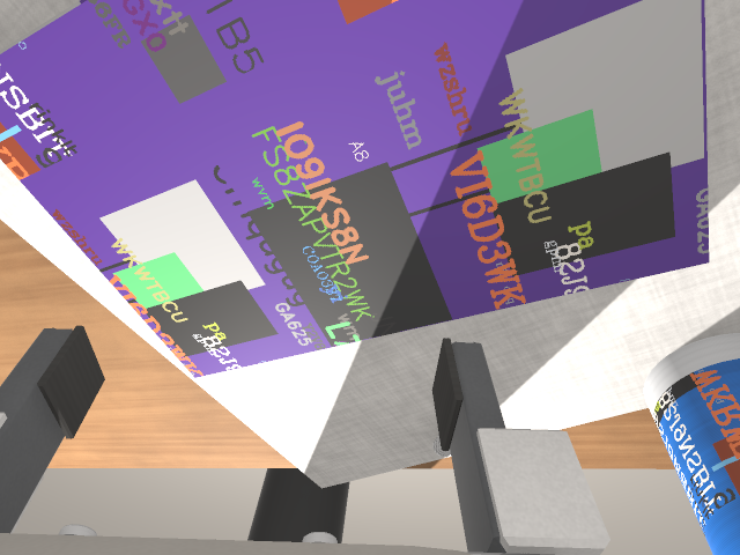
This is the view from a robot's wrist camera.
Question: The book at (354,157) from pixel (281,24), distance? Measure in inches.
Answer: roughly 1.9 inches

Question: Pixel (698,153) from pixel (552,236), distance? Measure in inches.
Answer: roughly 2.0 inches

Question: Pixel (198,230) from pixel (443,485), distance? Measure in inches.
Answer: roughly 82.2 inches

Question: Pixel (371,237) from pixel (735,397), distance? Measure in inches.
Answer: roughly 6.5 inches

